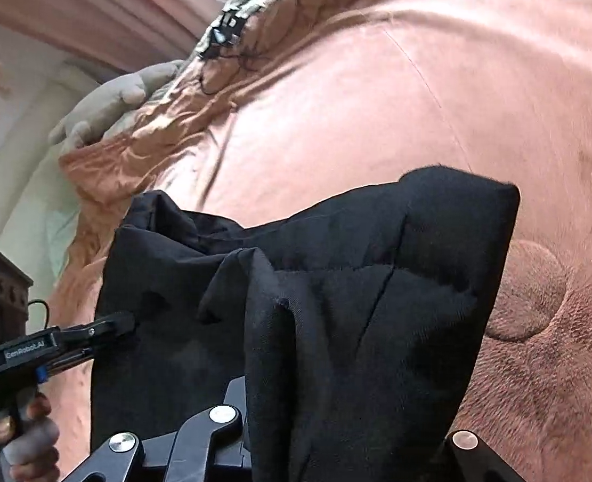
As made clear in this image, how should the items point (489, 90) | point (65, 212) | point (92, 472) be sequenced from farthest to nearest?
point (65, 212)
point (489, 90)
point (92, 472)

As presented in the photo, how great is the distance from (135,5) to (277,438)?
170.4 cm

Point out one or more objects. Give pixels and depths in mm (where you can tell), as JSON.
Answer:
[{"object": "cover", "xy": [551, 139], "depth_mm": 151}, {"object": "garment", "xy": [365, 284]}]

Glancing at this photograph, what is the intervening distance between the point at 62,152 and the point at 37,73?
906mm

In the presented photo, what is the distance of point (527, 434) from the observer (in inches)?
3.75

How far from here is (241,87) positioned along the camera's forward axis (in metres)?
0.574

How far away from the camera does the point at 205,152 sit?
57.6 cm

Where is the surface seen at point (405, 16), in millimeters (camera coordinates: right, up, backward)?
(140, 289, -332)

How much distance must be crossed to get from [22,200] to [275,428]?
1.550 metres

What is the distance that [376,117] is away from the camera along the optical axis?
0.274 meters

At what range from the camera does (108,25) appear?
3.823 ft

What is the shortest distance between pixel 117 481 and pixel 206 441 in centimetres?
2.6

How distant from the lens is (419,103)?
245mm

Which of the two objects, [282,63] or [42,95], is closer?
[282,63]

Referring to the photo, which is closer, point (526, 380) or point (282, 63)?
point (526, 380)

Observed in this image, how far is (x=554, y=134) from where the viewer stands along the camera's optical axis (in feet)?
0.494

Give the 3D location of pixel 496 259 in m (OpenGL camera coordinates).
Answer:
(0.053, -0.004, -0.075)

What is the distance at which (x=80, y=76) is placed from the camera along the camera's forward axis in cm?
137.7
